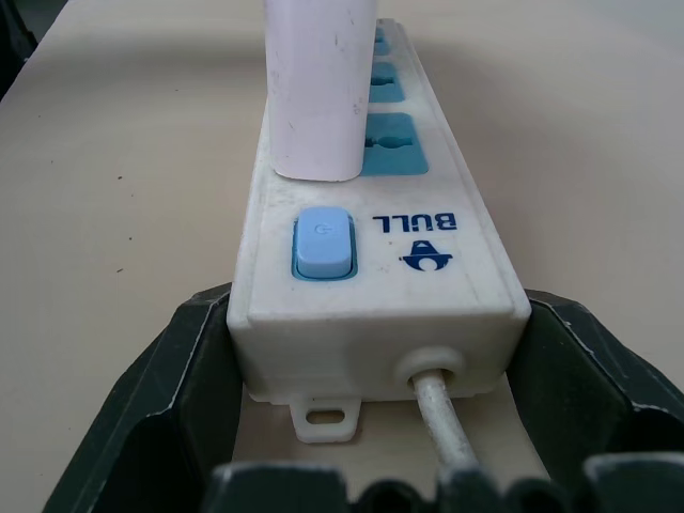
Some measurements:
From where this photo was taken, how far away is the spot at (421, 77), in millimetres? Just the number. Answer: 142
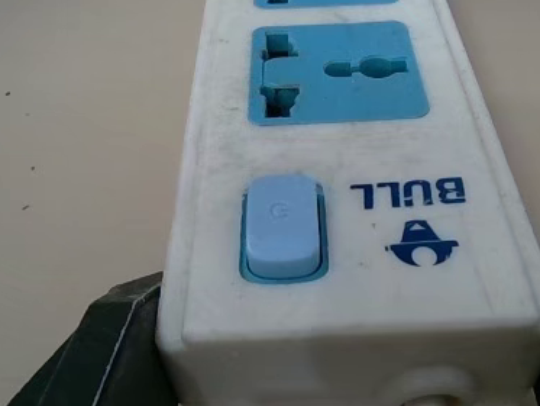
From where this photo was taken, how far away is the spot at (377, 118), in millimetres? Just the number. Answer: 96
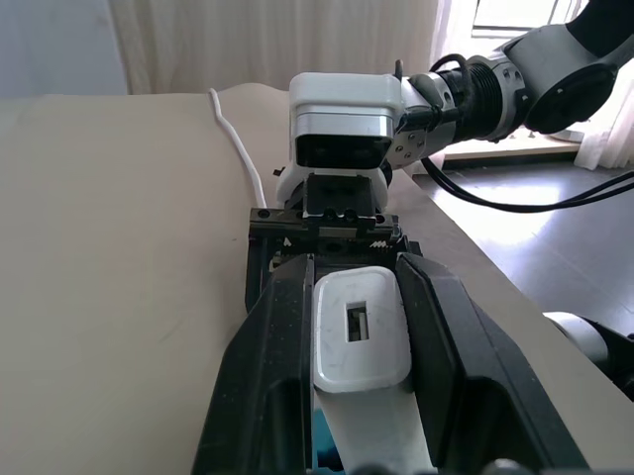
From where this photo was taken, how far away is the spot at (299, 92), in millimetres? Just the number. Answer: 154
